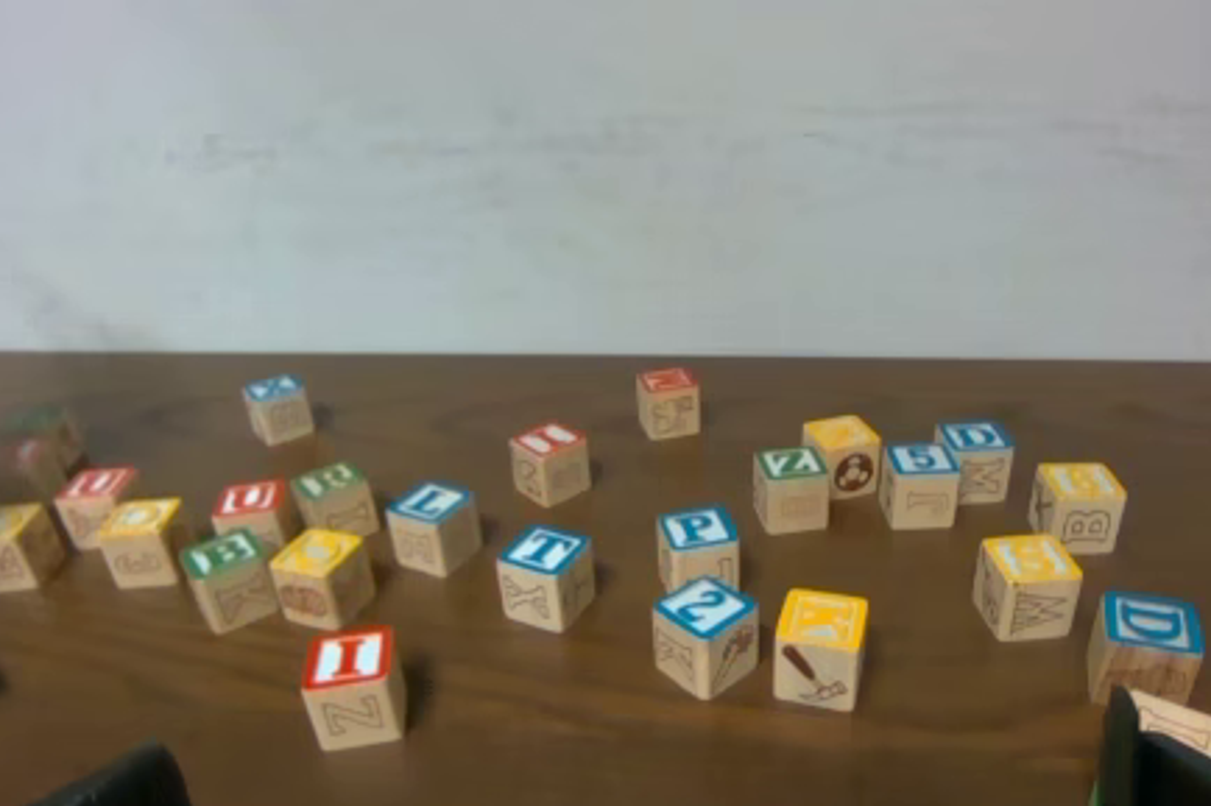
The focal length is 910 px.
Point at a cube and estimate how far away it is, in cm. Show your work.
Pixel: (1028, 573)
Endpoints: (1026, 536), (1026, 640)
Apparent size = 640 − 536 = 104 px
Real size ≈ 4.1 cm
Distance = focal length × real size ÷ apparent size = 910 × 4.1 ÷ 104 = 35.9 cm
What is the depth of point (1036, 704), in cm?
33.3
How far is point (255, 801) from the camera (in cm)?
31.2
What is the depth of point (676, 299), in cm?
60.8
